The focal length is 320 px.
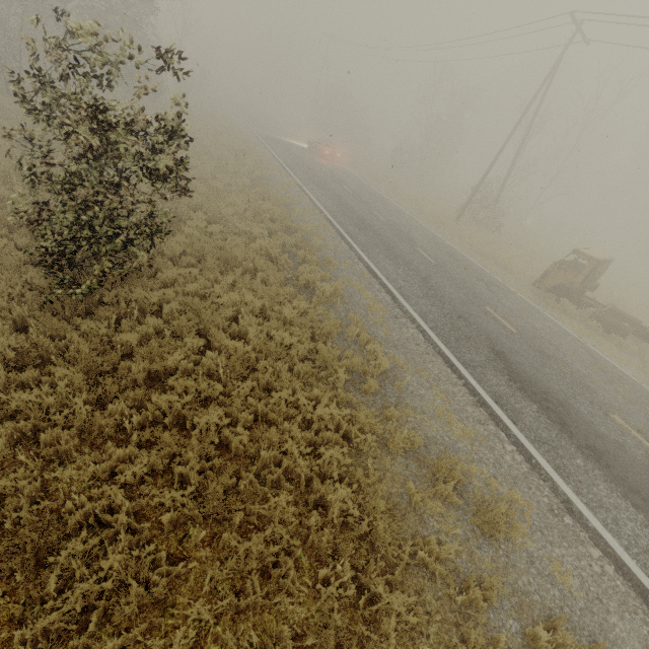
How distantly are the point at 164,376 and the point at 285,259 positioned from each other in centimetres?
619

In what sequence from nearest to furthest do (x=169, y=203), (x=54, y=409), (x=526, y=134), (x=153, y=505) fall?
(x=153, y=505) → (x=54, y=409) → (x=169, y=203) → (x=526, y=134)

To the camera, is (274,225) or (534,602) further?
(274,225)

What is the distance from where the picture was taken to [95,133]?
5188mm

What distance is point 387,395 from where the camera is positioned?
725 cm

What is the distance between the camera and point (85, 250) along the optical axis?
19.7ft

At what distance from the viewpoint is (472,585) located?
437 centimetres

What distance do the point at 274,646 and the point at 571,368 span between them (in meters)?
10.7

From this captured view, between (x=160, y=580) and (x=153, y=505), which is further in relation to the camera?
(x=153, y=505)

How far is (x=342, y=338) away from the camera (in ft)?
28.1

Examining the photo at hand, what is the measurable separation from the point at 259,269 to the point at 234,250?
0.91 metres

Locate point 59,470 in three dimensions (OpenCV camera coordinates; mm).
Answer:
(-3690, 2025, 4516)

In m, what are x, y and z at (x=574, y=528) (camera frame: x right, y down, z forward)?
(4.44, 3.63, 5.76)

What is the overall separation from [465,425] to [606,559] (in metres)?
2.91

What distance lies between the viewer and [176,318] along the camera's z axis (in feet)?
22.9

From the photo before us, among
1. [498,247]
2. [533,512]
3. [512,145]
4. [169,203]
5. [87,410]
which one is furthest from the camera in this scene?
[512,145]

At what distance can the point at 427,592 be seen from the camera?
4445mm

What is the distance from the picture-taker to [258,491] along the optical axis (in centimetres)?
498

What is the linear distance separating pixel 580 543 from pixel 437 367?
4241mm

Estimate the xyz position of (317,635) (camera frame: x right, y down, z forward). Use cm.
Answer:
(-8, 370, 387)

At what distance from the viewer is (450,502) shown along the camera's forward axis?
18.1 ft

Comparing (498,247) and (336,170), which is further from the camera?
(336,170)
